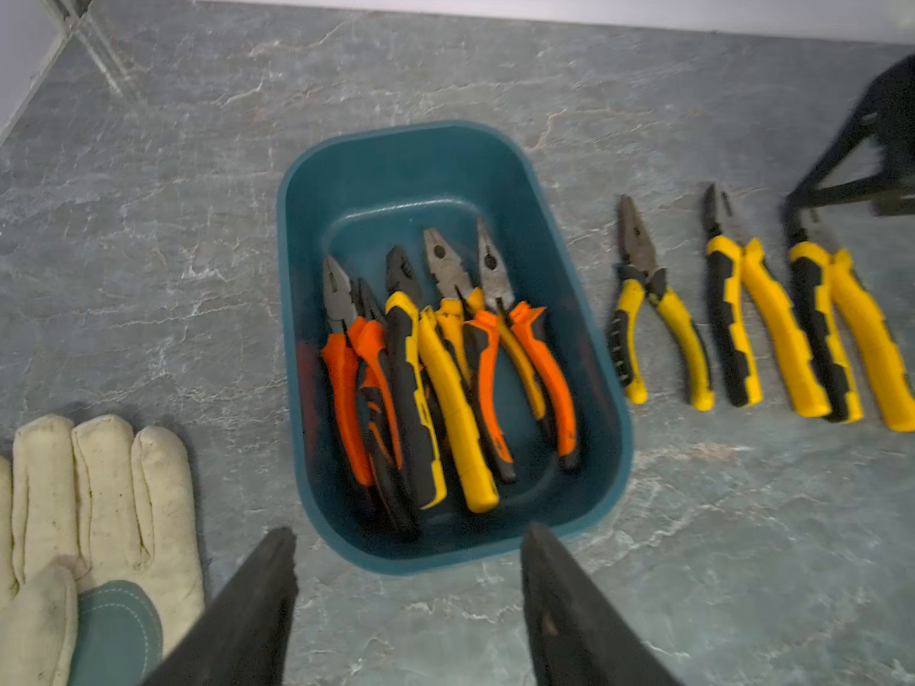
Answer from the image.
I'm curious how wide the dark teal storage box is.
about 16.4 cm

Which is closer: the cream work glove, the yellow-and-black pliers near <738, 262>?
the cream work glove

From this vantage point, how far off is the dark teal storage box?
about 30.7 cm

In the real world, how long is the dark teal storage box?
about 24.4 cm

